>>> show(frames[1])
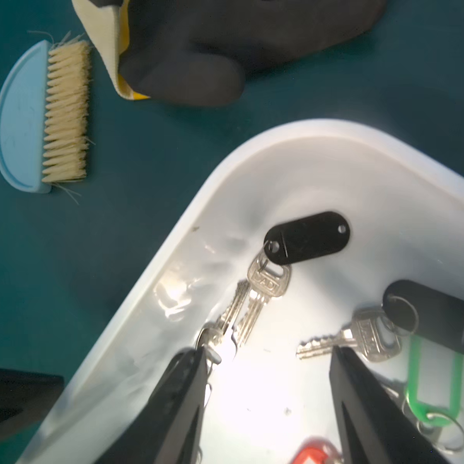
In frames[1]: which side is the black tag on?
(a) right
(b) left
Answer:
a
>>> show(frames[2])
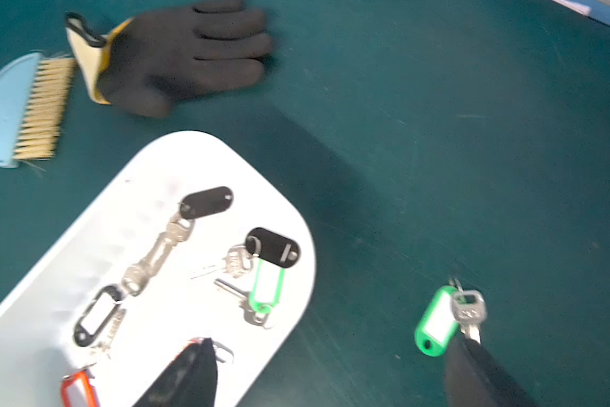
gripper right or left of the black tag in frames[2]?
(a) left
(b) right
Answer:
b
